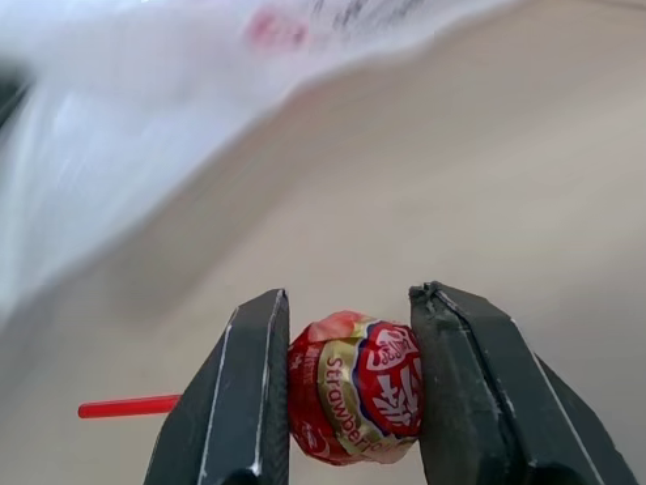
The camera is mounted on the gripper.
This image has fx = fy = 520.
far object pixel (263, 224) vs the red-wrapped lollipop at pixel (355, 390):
pixel (263, 224)
